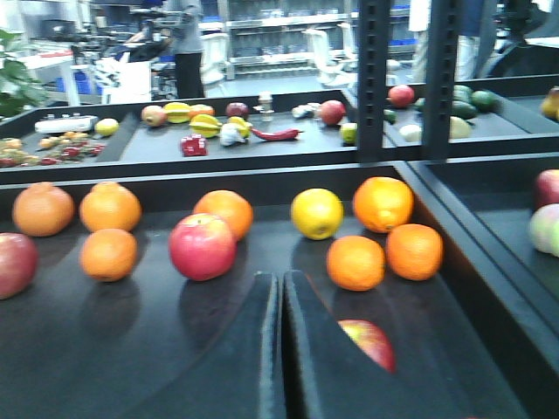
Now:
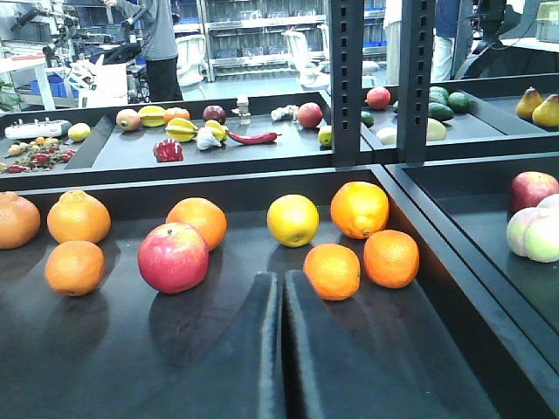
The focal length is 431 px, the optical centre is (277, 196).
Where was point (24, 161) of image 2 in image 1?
[56, 155]
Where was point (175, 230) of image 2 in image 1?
[203, 220]
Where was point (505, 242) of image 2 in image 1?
[528, 238]
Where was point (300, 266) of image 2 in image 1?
[322, 258]
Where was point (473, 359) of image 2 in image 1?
[495, 349]
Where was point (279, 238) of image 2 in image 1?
[302, 231]
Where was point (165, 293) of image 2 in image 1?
[194, 280]
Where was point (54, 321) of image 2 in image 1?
[89, 304]
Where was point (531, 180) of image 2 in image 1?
[555, 177]
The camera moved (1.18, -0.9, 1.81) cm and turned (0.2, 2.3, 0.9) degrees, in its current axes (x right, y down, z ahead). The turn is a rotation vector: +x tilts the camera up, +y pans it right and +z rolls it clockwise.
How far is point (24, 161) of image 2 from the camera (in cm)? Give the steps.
Match in image 1: (56, 155)
Lens distortion: small
Corrected for the turn = (56, 155) rotated by (-0.2, -2.3, -0.9) degrees = (33, 159)
Parallax in x = 33 − 24 = 9 px, too small to triangulate
Depth ≈ 114.7 cm
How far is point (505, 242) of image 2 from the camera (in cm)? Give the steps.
Match in image 1: (528, 238)
Lens distortion: small
Corrected for the turn = (528, 238) rotated by (-0.2, -2.3, -0.9) degrees = (506, 235)
Parallax in y = 235 − 242 = -7 px, too small to triangulate
Depth ≈ 68.1 cm
